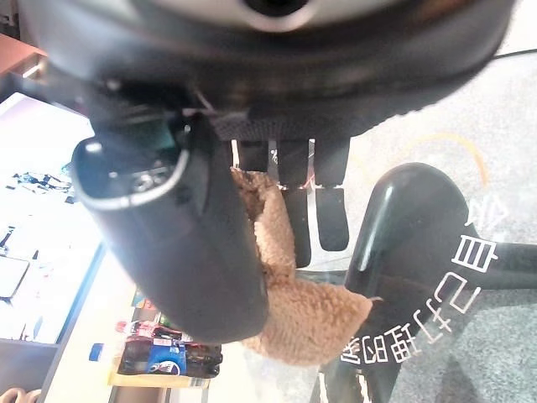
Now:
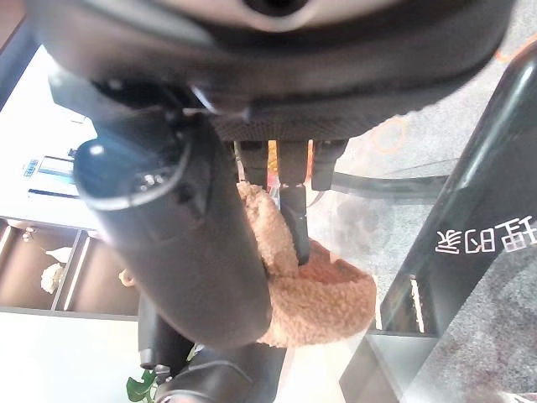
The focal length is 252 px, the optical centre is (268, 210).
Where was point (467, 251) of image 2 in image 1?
[366, 361]
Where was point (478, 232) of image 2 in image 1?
[372, 340]
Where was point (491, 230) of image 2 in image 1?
[381, 337]
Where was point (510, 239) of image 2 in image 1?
[399, 347]
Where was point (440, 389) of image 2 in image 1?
out of view
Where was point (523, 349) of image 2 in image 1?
out of view
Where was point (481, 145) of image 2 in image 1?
[365, 251]
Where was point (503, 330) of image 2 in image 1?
out of view
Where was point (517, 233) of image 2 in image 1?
[403, 341]
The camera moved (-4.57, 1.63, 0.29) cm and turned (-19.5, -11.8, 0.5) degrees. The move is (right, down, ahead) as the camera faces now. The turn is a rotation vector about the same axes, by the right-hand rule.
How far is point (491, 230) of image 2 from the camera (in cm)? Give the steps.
In image 1: (381, 337)
Lens distortion: small
Corrected for the turn = (381, 337) rotated by (19.5, 11.8, -0.5) degrees = (435, 249)
Parallax in x = 435 − 491 = -56 px
Pixels from centre = 435 − 268 = 167 px
Depth = (focal length × move right − pixels from centre × move ahead) / parallax = (252 × (-4.57) − 167 × 0.29) / (-56) = (-1151.64 − 48.43) / (-56) = -1200.07 / (-56) = 21.4 cm
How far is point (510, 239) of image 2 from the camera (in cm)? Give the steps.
In image 1: (399, 347)
Lens distortion: small
Corrected for the turn = (399, 347) rotated by (19.5, 11.8, -0.5) degrees = (453, 259)
Parallax in x = 453 − 510 = -57 px
Pixels from centre = 453 − 268 = 185 px
Depth = (focal length × move right − pixels from centre × move ahead) / parallax = (252 × (-4.57) − 185 × 0.29) / (-57) = (-1151.64 − 53.65) / (-57) = -1205.29 / (-57) = 21.1 cm
